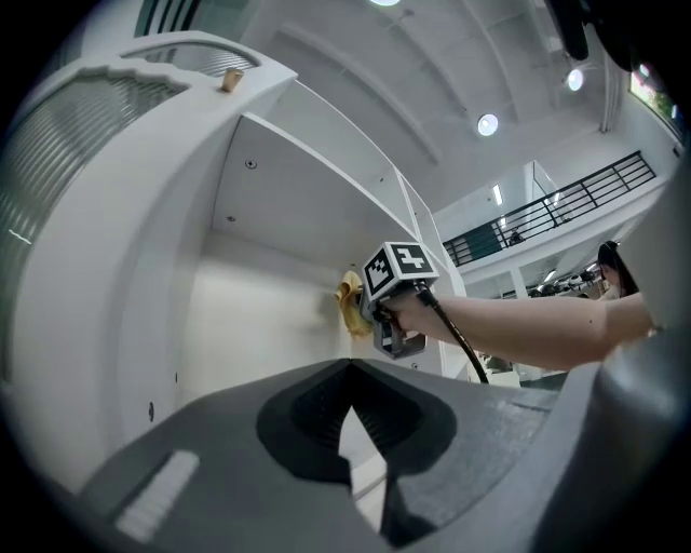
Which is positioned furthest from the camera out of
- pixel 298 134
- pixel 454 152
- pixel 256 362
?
pixel 454 152

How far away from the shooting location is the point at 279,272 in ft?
1.171

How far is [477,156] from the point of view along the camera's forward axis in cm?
241.8

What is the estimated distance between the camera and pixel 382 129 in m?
2.223

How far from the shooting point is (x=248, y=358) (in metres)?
0.259

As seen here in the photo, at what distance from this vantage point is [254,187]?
20.1 cm

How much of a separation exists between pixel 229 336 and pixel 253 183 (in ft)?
0.852

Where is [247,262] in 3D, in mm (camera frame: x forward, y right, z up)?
(311, -211, 33)

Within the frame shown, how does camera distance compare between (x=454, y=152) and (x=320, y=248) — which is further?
(x=454, y=152)

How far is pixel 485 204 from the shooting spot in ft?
10.234

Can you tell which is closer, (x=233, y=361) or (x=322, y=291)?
(x=233, y=361)

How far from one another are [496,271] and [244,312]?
4.266 meters

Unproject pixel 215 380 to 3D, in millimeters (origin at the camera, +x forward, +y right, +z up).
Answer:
(204, -226, -174)

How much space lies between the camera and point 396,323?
24.1 centimetres

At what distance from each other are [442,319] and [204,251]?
0.403 meters

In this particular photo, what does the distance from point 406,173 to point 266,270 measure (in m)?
3.816

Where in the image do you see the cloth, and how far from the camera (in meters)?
(349,302), 0.362 meters

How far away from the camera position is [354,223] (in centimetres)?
29.4
